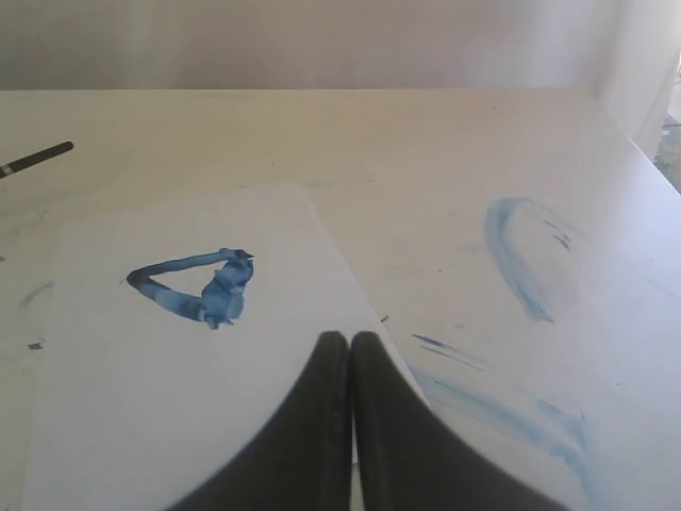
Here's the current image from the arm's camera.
A straight line from the spot at x=233, y=400 to the blue triangle at x=198, y=285 would be 11.0 centimetres long.
The z-distance from the camera to the spot at x=372, y=160 is 54.0 centimetres.
Between the spot at x=186, y=256 and the spot at x=233, y=400, the one that lies farther from the camera is the spot at x=186, y=256.
Measured in 3D, the distance from the spot at x=472, y=277 to the spot at x=365, y=355 is 29.5 centimetres.
